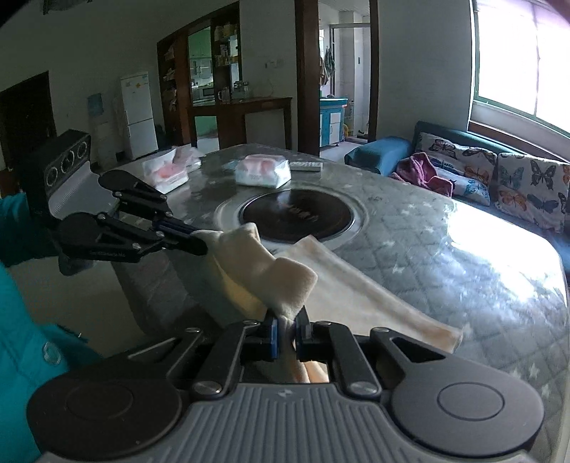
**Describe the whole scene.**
A gripper is over a dark table, at a cream cloth that is partly bunched up. A round black item and white-and-pink packs are also on the table. Behind it are a blue sofa with patterned cushions, a bright window and a doorway to another area.

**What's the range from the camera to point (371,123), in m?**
2.13

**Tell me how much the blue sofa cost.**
Can't tell from the photo.

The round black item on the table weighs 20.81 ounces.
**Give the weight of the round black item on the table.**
20.81 ounces

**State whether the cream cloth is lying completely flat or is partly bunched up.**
Partly bunched up.

